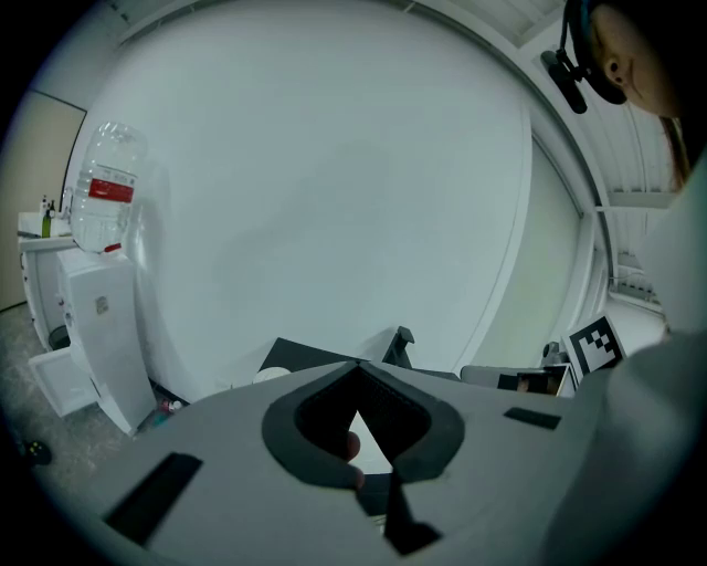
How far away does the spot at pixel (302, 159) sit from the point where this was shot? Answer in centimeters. approximately 43 centimeters
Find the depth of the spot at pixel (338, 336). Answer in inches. approximately 22 inches
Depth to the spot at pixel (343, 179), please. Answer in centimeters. approximately 45 centimeters
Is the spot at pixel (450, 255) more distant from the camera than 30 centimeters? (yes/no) yes
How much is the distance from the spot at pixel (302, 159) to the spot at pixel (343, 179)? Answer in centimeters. approximately 14 centimeters
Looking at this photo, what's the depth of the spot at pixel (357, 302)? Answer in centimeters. approximately 54 centimeters
